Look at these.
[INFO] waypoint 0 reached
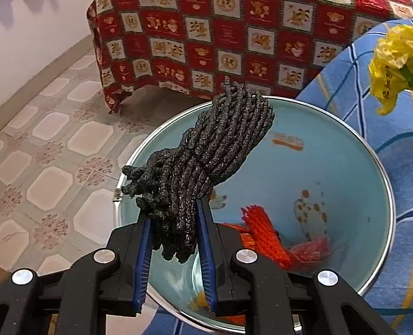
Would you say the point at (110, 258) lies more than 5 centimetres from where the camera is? Yes
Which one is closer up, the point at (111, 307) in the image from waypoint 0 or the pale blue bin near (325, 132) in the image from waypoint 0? The point at (111, 307) in the image from waypoint 0
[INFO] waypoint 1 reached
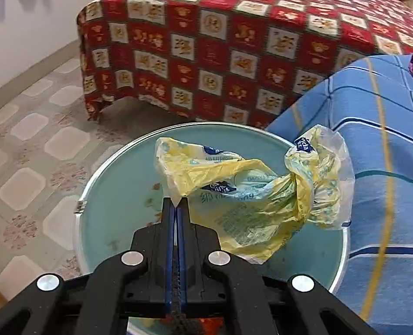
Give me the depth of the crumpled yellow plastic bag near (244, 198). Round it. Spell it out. Thirteen centimetres
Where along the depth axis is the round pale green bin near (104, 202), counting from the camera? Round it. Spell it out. Twenty-four centimetres
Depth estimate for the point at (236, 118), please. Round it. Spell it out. Eighty-eight centimetres
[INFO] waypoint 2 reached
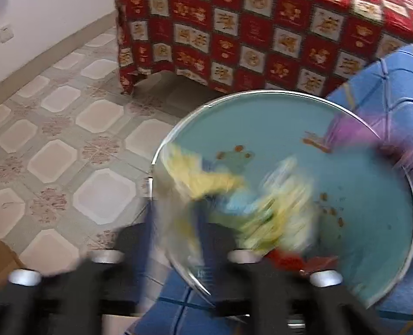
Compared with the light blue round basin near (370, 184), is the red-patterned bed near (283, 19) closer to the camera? No
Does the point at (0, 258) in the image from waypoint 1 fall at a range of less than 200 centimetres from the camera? Yes
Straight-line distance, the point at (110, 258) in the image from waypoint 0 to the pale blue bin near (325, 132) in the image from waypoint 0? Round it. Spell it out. Twenty-four centimetres
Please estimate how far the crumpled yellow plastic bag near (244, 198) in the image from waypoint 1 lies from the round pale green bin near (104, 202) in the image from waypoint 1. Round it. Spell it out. Fifteen centimetres
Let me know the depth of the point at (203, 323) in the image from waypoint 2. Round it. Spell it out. Thirty-two centimetres
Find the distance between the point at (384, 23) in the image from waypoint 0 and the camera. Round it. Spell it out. Thirty-five centimetres
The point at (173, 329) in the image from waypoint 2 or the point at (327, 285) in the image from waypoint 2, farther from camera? The point at (173, 329) in the image from waypoint 2
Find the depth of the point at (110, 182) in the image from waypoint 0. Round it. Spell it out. Ninety-seven centimetres
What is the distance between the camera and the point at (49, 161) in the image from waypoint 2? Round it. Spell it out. Ninety-five centimetres
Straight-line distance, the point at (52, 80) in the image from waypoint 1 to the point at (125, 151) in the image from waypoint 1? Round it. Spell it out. One hundred fifty-eight centimetres
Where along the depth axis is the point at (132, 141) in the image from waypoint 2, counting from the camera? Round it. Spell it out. One hundred three centimetres
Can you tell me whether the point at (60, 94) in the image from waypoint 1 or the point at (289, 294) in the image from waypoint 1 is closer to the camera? The point at (289, 294) in the image from waypoint 1
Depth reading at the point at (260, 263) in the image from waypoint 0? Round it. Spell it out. Eight centimetres
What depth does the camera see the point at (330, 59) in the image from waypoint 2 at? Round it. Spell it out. Sixty-six centimetres
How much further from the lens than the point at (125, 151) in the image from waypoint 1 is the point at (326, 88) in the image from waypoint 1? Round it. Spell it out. Eleven centimetres
